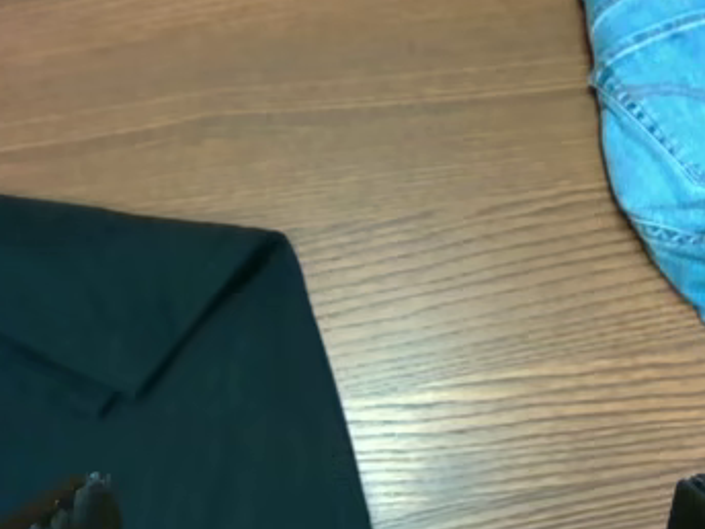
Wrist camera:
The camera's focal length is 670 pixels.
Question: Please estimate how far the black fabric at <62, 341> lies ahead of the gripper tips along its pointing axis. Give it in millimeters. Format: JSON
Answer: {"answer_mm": 290}

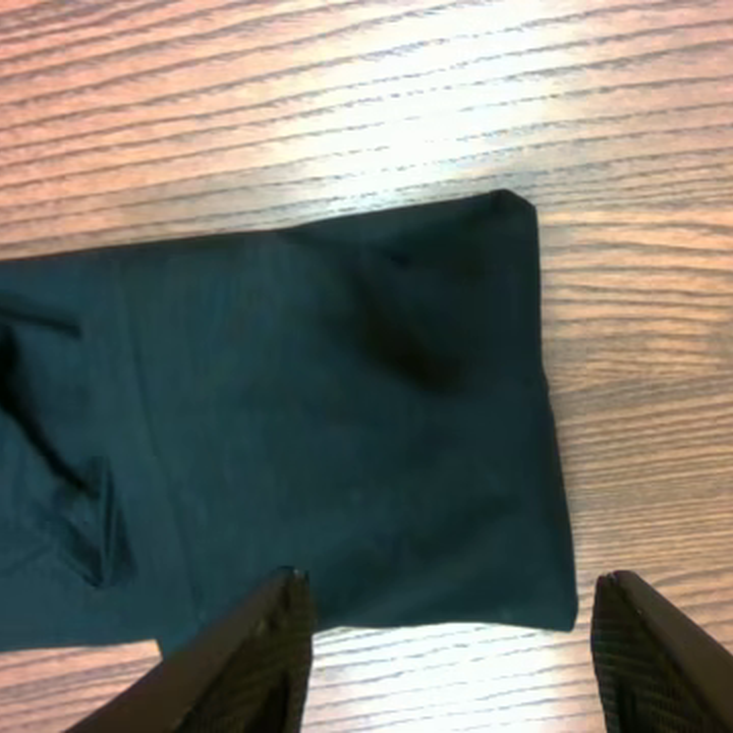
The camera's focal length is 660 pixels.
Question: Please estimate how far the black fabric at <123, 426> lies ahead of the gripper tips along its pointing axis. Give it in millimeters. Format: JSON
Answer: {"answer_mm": 171}

